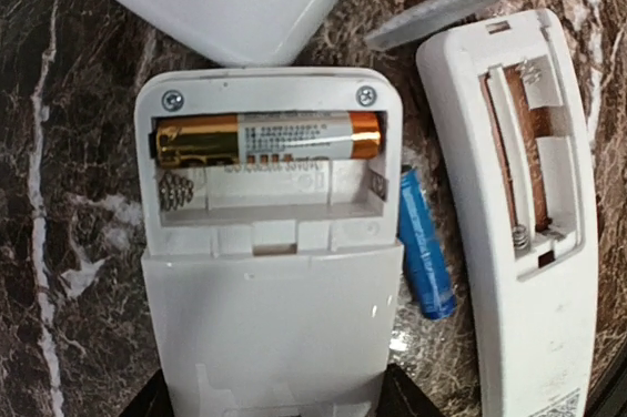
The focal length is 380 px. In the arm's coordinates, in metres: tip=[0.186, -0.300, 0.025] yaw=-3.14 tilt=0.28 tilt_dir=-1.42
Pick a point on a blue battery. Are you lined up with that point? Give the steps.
Blue battery: pixel (428, 275)
Spot straight below the gripper: (279, 387)
Error right in the image ~ 0.037 m
Error up in the image ~ 0.032 m
Image right, in the arm's axes = (cos(yaw), sin(yaw)) = (cos(-3.14), sin(-3.14)) = (-1.000, -0.002)
Image up, in the arm's axes = (-sin(yaw), cos(yaw)) = (0.002, -1.000)
Move = error right * image right + error up * image up = 0.037 * (-1.000, -0.002) + 0.032 * (0.002, -1.000) = (-0.037, -0.032) m
Goal = tip + move = (0.186, -0.300) + (-0.037, -0.032) = (0.149, -0.332) m
Distance to move = sqrt((-0.037)**2 + (-0.032)**2) = 0.049 m
Lined up (within 0.02 m)? 0.049 >= 0.02, so no
